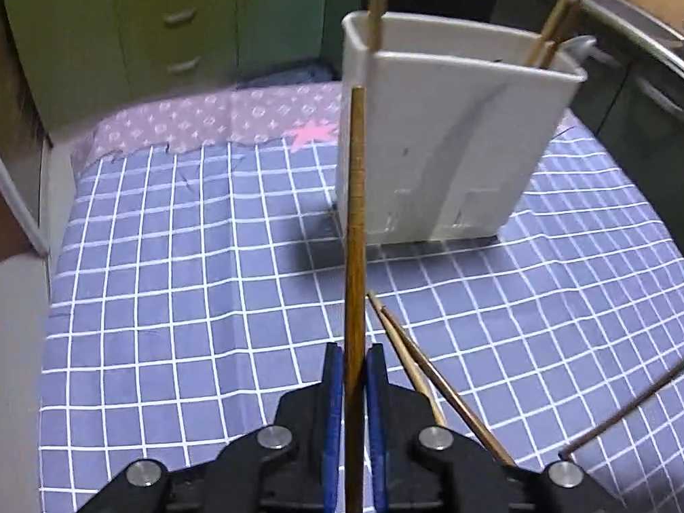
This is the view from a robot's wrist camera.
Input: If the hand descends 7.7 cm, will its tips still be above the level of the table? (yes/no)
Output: yes
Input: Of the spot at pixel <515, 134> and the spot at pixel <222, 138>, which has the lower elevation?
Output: the spot at pixel <222, 138>
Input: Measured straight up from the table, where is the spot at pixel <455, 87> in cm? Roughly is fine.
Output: 14 cm
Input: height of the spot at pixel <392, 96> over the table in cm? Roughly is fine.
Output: 13 cm
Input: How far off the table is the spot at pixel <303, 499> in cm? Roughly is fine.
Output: 16 cm
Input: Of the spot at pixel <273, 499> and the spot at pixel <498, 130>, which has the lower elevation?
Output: the spot at pixel <498, 130>
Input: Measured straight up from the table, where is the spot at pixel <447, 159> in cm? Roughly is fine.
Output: 9 cm
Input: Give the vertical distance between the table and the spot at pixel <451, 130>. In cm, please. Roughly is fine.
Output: 11 cm
